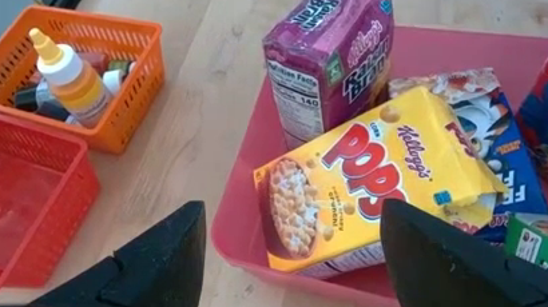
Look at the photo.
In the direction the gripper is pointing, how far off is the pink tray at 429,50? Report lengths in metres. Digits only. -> 0.213
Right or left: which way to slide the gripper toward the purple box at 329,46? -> right
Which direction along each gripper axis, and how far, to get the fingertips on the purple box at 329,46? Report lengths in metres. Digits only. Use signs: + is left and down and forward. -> (-0.030, -0.024, 0.132)
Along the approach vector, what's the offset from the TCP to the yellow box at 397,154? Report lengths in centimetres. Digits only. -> 12.0
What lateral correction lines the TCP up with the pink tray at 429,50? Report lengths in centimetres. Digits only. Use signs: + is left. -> -11.6
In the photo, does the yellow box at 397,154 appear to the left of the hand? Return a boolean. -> false
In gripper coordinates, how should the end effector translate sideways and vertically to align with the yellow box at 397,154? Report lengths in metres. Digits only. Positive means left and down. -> (-0.068, 0.031)
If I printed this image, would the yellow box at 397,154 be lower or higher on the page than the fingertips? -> higher
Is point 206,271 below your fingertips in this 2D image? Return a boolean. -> true
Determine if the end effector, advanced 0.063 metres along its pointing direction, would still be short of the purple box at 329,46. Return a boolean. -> true
